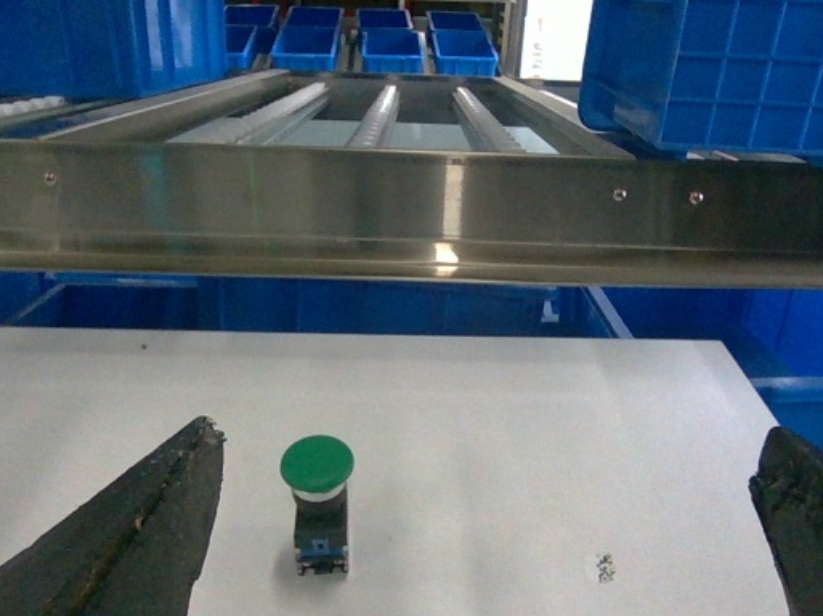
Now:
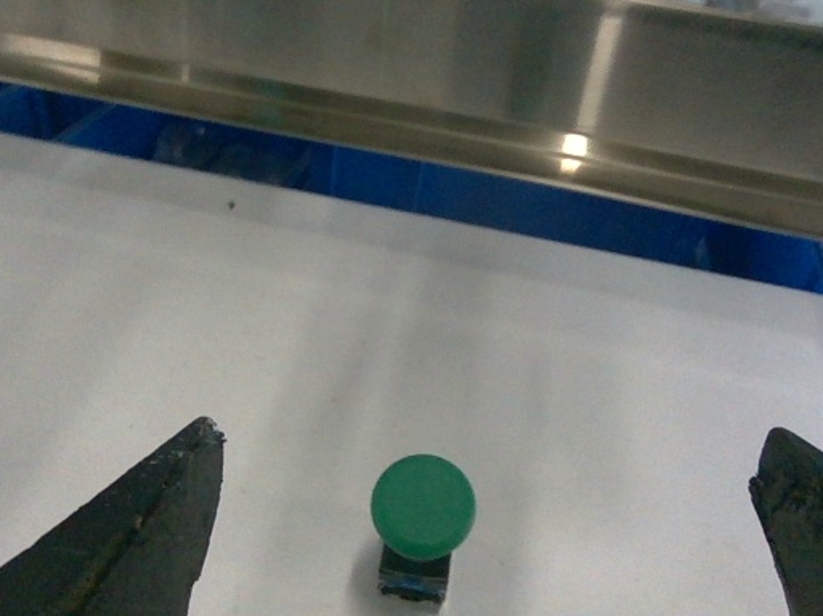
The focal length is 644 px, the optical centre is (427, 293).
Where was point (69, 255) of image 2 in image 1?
[8, 399]
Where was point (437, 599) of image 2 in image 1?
[343, 566]
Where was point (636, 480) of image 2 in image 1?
[482, 469]
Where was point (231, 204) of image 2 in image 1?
[144, 346]
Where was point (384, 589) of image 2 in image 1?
[302, 561]
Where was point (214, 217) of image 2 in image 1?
[130, 356]
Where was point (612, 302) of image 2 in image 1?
[449, 365]
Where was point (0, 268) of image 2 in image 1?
out of view
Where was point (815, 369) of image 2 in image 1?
[598, 383]
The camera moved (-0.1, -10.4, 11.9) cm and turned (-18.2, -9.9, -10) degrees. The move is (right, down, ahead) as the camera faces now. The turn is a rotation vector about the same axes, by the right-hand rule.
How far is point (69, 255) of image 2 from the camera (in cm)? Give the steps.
Same point in image 1: (8, 399)
Lens distortion: small
With the camera's turn undone = (8, 399) rotated by (18.2, 9.9, 10) degrees = (153, 133)
Disparity in y = 133 - 255 = -122 px
Pixels from centre = 133 - 293 = -160 px
Depth = (focal length · move down - pixels from centre · move ahead) / disparity = (644 · (-10.4) - (-160) · 11.9) / (-122) = (-6697.6 - (-1904)) / (-122) = -4793.6 / (-122) = 39.3 cm
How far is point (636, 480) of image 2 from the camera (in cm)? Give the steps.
Same point in image 1: (482, 469)
Lens distortion: small
With the camera's turn undone = (482, 469) rotated by (18.2, 9.9, 10) degrees = (579, 279)
Disparity in y = 279 - 480 = -201 px
Pixels from centre = 279 - 293 = -14 px
Depth = (focal length · move down - pixels from centre · move ahead) / disparity = (644 · (-10.4) - (-14) · 11.9) / (-201) = (-6697.6 - (-166.6)) / (-201) = -6531 / (-201) = 32.5 cm
